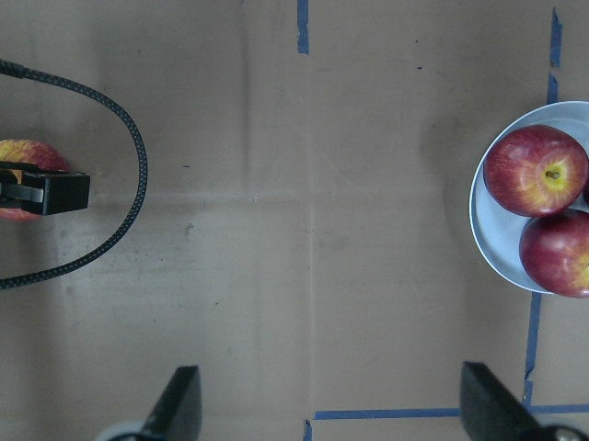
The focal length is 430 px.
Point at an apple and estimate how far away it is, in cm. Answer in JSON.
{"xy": [537, 167], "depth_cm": 34.2}
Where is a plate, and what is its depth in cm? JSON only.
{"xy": [495, 225], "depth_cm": 41.1}
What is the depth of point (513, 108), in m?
0.401
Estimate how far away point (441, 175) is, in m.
0.412
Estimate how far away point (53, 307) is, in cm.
42.9
